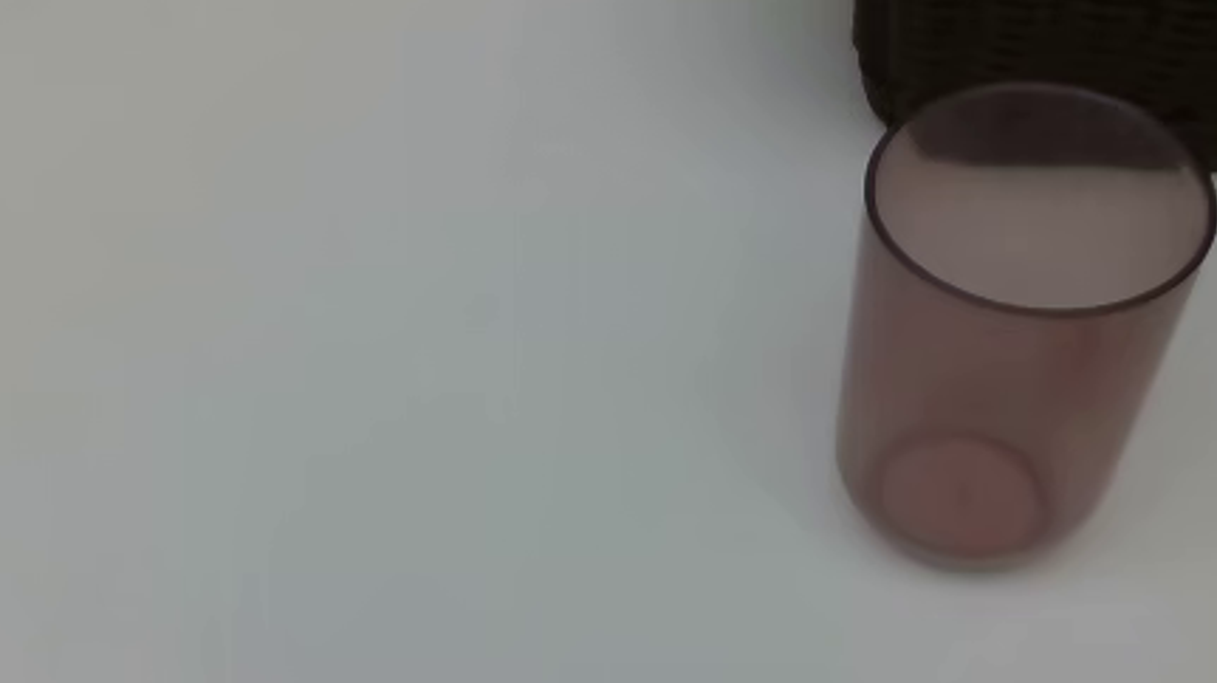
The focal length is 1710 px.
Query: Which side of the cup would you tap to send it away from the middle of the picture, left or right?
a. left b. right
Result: a.
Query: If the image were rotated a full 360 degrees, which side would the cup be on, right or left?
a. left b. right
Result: b.
